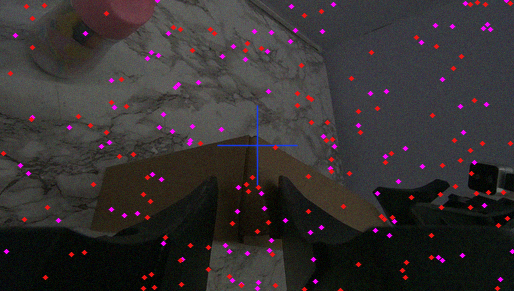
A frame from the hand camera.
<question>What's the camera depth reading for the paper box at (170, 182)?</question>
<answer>18.6 cm.</answer>
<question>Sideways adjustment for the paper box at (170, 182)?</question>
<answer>5.6 cm to the left.</answer>
